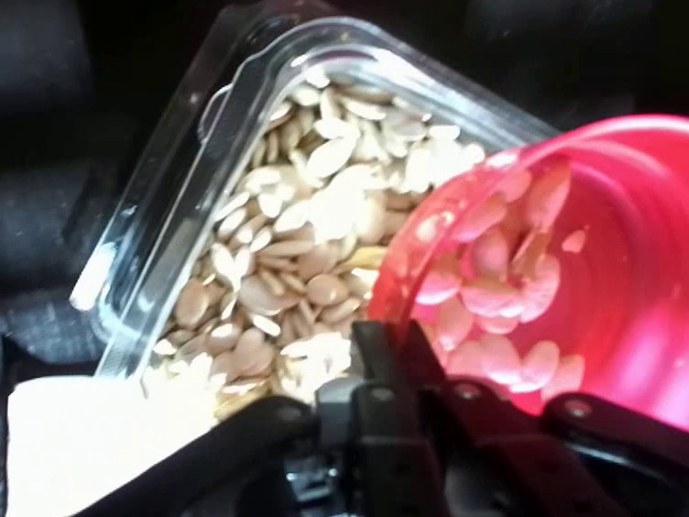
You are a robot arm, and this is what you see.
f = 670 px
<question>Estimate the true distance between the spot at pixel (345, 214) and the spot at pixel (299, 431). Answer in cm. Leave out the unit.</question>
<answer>15.0</answer>
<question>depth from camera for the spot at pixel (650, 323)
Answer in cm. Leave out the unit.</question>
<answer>21.2</answer>
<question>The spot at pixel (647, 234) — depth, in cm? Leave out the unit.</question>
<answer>20.6</answer>
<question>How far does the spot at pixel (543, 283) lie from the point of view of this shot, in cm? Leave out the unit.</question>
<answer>20.6</answer>
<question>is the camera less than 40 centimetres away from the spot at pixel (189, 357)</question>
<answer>yes</answer>
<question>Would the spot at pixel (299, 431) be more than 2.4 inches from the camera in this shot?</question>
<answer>yes</answer>
